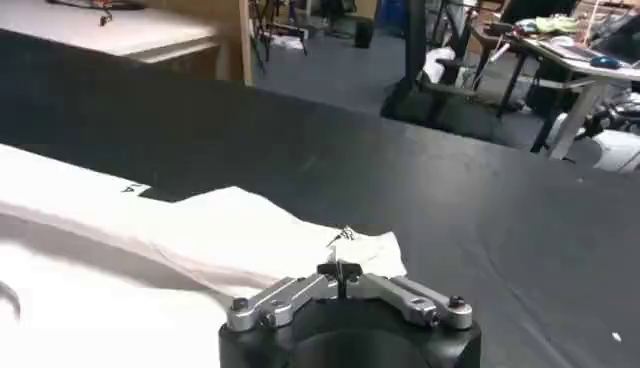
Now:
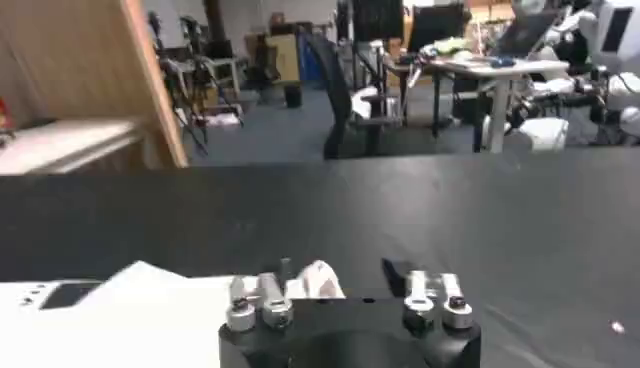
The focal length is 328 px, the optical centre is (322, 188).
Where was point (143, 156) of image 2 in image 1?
[216, 65]
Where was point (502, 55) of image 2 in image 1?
[608, 53]
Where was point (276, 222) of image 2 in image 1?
[342, 167]
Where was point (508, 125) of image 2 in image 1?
[583, 130]
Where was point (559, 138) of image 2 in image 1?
[634, 158]
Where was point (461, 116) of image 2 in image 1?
[534, 105]
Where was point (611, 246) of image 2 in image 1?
out of view
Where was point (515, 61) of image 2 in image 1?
[620, 64]
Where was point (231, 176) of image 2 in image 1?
[305, 112]
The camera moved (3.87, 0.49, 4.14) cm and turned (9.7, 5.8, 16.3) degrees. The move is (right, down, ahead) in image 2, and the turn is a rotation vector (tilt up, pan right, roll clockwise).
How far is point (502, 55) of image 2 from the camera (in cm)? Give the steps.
Match in image 1: (608, 53)
Lens distortion: small
Without the rotation = (608, 53) rotated by (-9.7, -5.8, -16.3) degrees = (504, 61)
Shift in y = 61 - 55 = 6 px, too small to triangulate
Depth ≈ 155.3 cm
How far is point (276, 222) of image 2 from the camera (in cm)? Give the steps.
Match in image 1: (342, 167)
Lens distortion: small
Without the rotation = (342, 167) rotated by (-9.7, -5.8, -16.3) degrees = (310, 222)
Shift in x = 310 - 276 = 34 px
Pixels from centre = 310 - 322 = -12 px
Depth = (focal length · move right - pixels from centre · move ahead) / shift = (328 · 3.87 - (-12) · 4.14) / 34 = (1269.36 - (-49.68)) / 34 = 1319.04 / 34 = 38.8 cm
